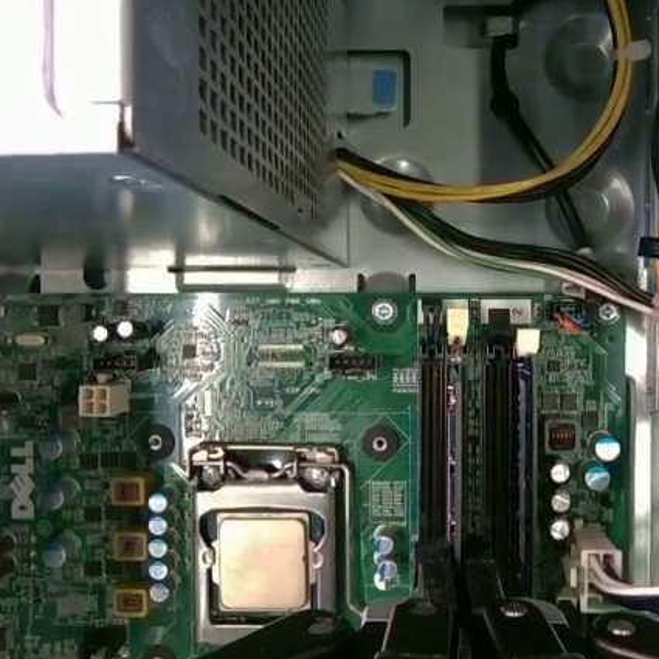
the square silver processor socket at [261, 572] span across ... 0.030 meters
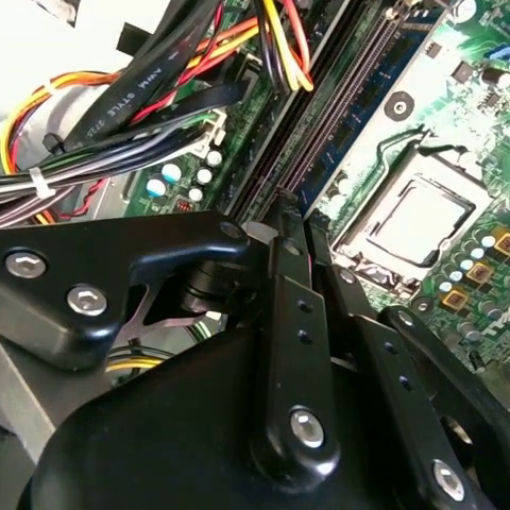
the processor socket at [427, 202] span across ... 0.055 meters
